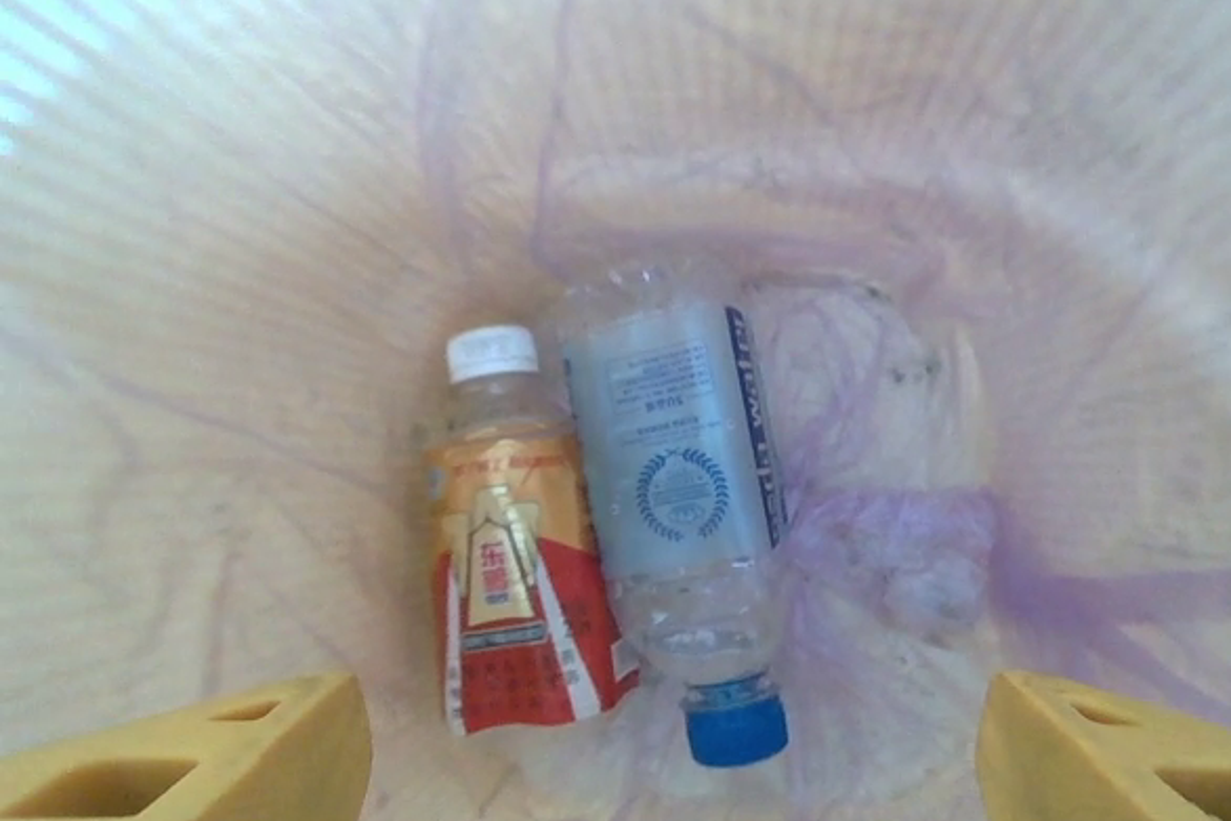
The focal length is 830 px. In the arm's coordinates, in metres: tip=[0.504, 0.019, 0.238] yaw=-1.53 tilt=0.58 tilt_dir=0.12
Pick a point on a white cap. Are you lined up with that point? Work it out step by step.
White cap: pixel (492, 351)
Spot straight below the gripper: (705, 582)
Offset right in the picture ≈ -0.071 m
Offset up in the picture ≈ 0.075 m
Picture right, in the arm's axes = (cos(yaw), sin(yaw)) = (cos(-1.53), sin(-1.53)) = (0.041, -0.999)
Picture up, in the arm's axes = (-sin(yaw), cos(yaw)) = (0.999, 0.041)
Move = offset right · picture right + offset up · picture up = -0.071 · (0.041, -0.999) + 0.075 · (0.999, 0.041) = (0.072, 0.074) m
Goal = tip + move = (0.504, 0.019) + (0.072, 0.074) = (0.576, 0.093) m
Length of the move = √(0.072² + 0.074²) = 0.103 m
Lined up (within 0.02 m)? 0.103 ≥ 0.02, so no
